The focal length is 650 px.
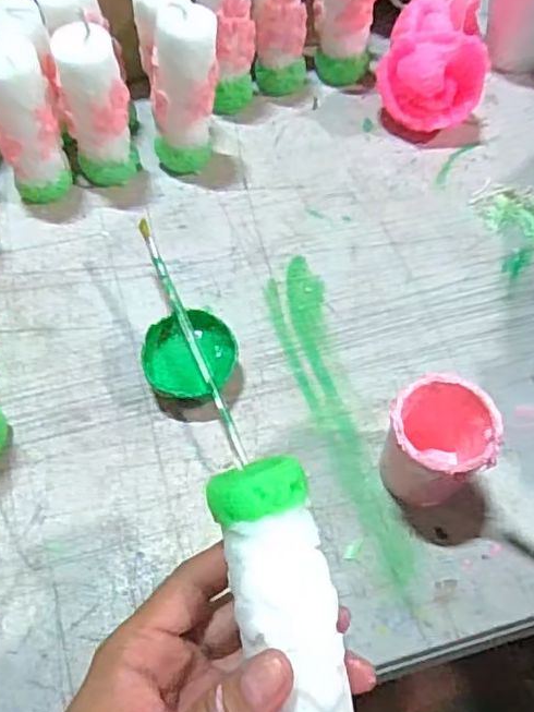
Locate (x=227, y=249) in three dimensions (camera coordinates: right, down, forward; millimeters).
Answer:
(-27, -73, 453)

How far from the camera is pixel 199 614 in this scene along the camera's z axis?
265 mm

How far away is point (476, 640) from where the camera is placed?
0.319 meters

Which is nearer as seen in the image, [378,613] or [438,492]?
[378,613]

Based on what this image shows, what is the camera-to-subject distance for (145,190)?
1.591ft

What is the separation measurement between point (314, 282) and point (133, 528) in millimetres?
196

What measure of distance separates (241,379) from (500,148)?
0.932 feet

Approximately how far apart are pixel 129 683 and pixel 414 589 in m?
0.156

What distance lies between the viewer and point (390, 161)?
0.505 m

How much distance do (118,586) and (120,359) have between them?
0.139 metres

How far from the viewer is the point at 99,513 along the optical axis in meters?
0.347

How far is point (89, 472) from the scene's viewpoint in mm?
360

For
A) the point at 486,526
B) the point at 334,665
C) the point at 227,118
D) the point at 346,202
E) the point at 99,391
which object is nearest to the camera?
the point at 334,665

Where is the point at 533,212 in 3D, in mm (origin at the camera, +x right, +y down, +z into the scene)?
(185, -99, 465)

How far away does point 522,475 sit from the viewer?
1.185 ft

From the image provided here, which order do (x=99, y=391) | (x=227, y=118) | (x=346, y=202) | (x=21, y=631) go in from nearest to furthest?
(x=21, y=631) → (x=99, y=391) → (x=346, y=202) → (x=227, y=118)

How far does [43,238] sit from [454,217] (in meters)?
0.288

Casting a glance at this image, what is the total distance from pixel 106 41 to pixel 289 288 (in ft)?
0.613

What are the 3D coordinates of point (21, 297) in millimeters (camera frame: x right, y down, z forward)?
(-161, -38, 429)

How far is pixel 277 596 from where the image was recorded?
24.0 cm

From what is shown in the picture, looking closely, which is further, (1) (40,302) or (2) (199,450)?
(1) (40,302)

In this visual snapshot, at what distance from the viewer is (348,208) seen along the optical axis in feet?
1.554

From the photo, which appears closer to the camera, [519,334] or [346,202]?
[519,334]
